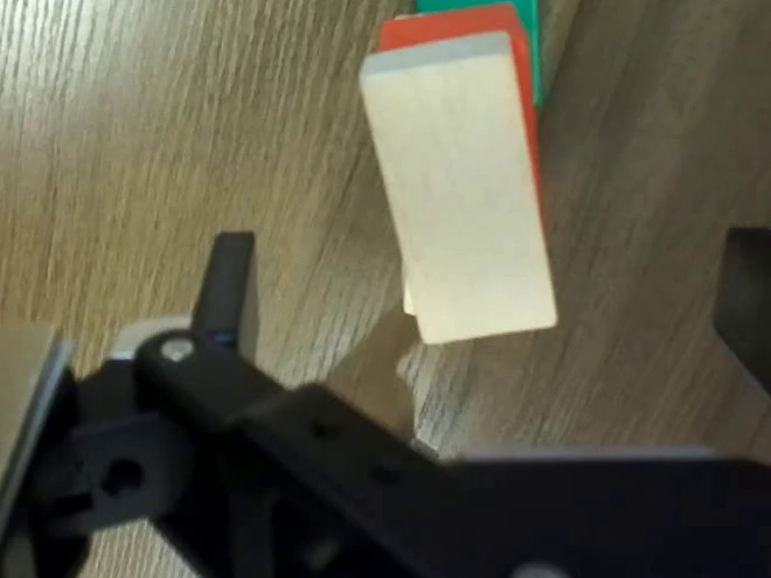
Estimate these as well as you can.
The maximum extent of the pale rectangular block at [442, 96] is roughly 0.062 m.
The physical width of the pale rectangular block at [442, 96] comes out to 0.029 m.
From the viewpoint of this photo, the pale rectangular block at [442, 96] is 0.162 m away.
